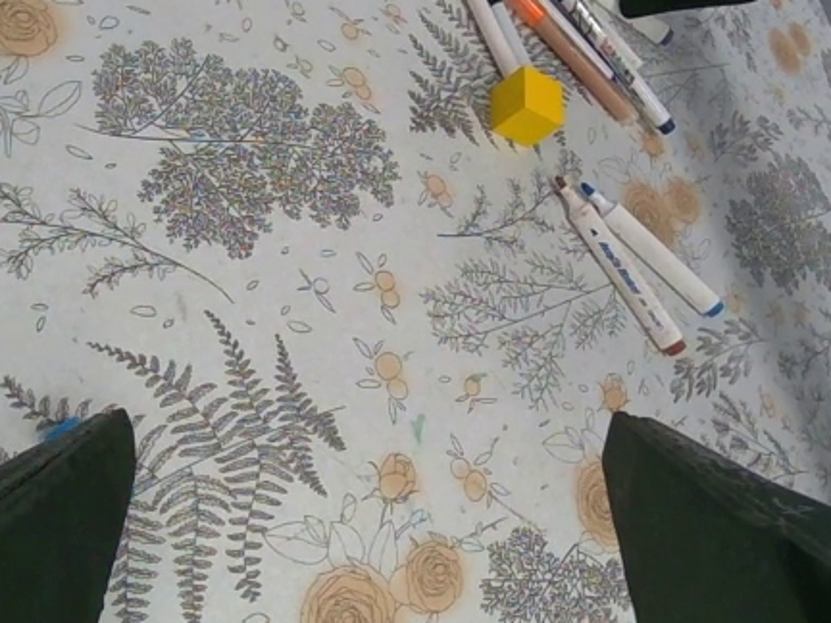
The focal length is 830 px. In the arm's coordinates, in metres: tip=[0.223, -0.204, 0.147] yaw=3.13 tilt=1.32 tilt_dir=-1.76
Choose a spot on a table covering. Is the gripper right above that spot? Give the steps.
Table covering: at (201, 345)
Where the gripper would land: (125, 534)
Error right in the image ≈ 0.018 m
Error up in the image ≈ 0.066 m
Image right, in the arm's axes = (cos(yaw), sin(yaw)) = (cos(3.13), sin(3.13)) = (-1.000, 0.012)
Image up, in the arm's axes = (-sin(yaw), cos(yaw)) = (-0.012, -1.000)
Move = error right × image right + error up × image up = 0.018 × (-1.000, 0.012) + 0.066 × (-0.012, -1.000) = (-0.019, -0.066) m
Target = tip + move = (0.223, -0.204) + (-0.019, -0.066) = (0.204, -0.270) m
Length of the move = √((-0.019)² + (-0.066)²) = 0.069 m
Lined up (within 0.02 m)? 0.069 ≥ 0.02, so no
